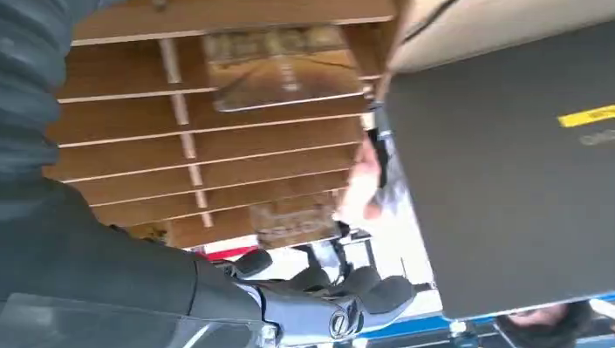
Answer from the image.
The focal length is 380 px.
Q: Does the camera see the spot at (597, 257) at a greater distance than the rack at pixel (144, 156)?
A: Yes
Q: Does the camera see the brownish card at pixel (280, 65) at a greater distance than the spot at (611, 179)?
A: No
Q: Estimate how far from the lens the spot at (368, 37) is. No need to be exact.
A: Approximately 19 centimeters.
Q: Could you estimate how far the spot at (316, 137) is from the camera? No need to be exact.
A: It's 23 centimeters away.
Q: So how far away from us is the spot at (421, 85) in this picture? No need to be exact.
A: The depth is 39 centimeters.
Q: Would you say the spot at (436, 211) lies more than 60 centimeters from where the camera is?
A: No
